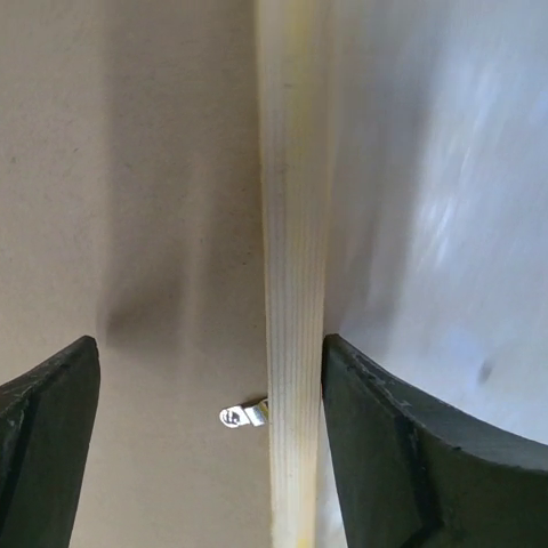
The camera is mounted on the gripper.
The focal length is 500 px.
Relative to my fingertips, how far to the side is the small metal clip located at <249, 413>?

14 millimeters right.

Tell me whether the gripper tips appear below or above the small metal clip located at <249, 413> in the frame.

Above.

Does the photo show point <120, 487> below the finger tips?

Yes.

